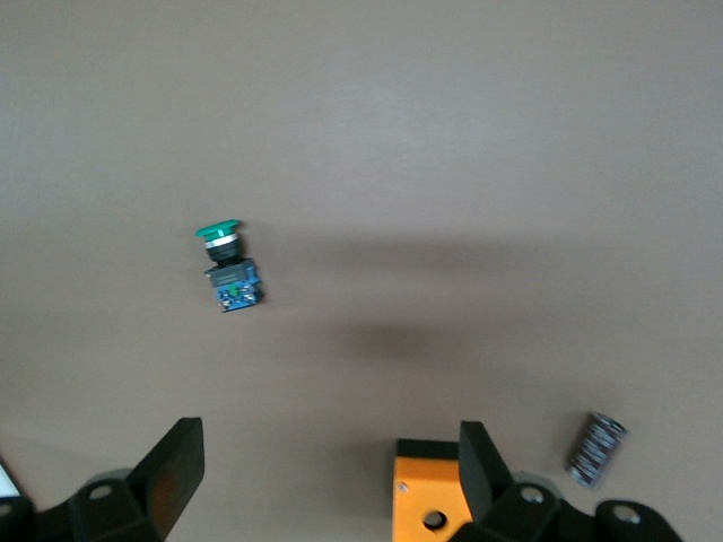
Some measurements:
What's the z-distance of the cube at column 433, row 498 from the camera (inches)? 14.7 in
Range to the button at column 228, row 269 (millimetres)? 383 mm
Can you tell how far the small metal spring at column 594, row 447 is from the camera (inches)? 15.4 in
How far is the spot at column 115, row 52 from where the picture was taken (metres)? 0.386 m
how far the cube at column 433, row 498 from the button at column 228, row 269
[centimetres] 26.6 cm
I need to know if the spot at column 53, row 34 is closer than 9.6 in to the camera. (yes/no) no
